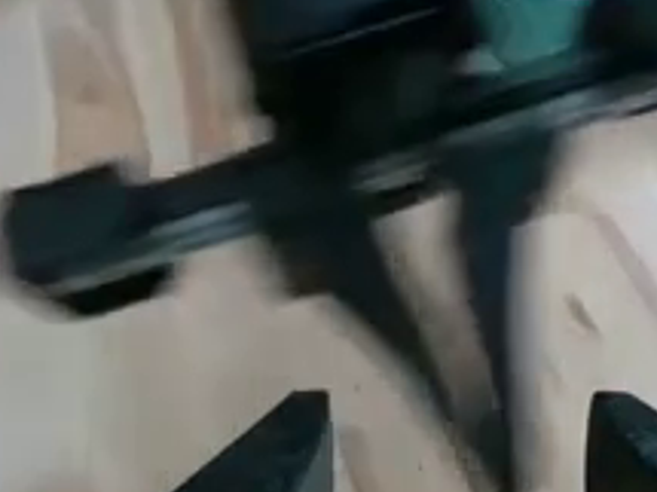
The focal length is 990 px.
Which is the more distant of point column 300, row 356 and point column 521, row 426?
Point column 300, row 356
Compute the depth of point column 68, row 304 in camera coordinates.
Around 23.4 centimeters
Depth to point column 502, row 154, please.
Around 21.8 centimeters
